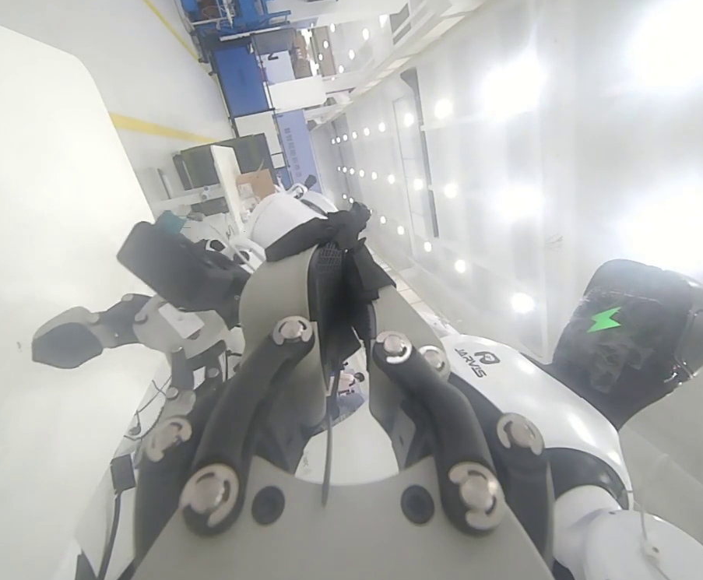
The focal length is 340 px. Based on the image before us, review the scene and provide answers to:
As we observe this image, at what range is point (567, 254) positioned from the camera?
15.275ft

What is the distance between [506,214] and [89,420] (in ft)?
19.41

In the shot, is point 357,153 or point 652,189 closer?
point 652,189

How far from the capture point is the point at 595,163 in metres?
4.03

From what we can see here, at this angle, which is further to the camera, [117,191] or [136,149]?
[136,149]

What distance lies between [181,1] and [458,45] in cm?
448.6

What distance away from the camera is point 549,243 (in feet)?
16.03

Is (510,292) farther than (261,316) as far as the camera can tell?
Yes

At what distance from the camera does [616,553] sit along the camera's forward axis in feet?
1.11

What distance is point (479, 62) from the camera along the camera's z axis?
17.352 feet

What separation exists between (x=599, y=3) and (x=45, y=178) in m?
5.39

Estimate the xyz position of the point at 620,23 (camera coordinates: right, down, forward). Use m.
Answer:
(2.882, -2.859, 3.437)

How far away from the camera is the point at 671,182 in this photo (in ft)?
11.19

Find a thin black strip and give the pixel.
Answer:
[326, 458]

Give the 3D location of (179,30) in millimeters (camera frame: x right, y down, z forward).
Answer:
(-2393, -3616, 4485)

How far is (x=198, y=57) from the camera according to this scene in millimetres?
5416

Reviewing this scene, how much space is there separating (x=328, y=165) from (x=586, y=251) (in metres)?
4.99

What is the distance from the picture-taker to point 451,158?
6335 millimetres
